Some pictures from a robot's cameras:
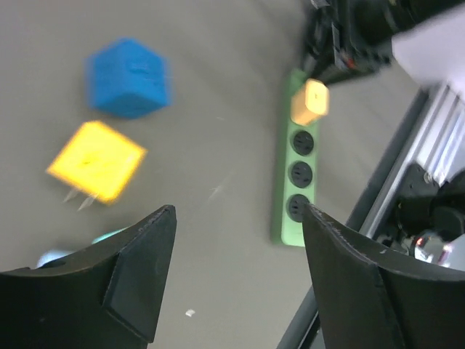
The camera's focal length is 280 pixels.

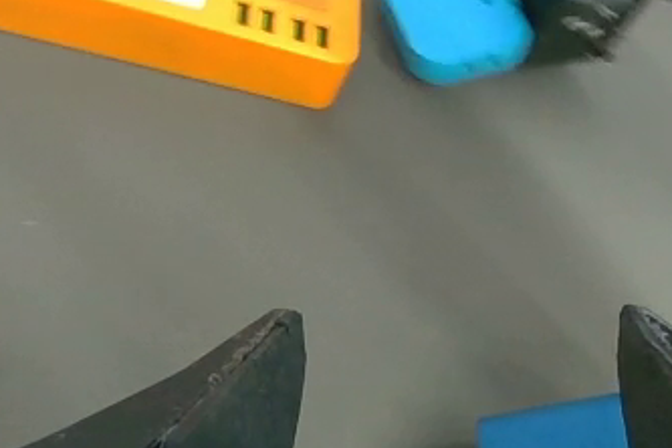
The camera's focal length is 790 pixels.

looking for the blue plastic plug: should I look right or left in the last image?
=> right
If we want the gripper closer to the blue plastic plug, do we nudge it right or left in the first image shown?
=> left
